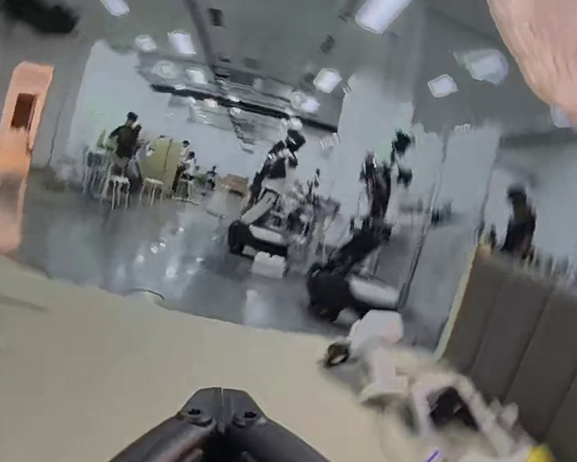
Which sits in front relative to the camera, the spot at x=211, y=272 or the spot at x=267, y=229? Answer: the spot at x=211, y=272
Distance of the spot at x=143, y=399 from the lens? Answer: 0.51 m
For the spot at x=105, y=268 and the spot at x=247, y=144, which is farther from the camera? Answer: the spot at x=247, y=144
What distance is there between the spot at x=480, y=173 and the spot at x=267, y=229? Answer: 2.35 m
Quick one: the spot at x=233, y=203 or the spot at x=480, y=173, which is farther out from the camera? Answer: the spot at x=233, y=203
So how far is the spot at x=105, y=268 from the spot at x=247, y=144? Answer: 4.84 m
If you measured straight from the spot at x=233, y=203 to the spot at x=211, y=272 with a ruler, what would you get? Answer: 3.72 m
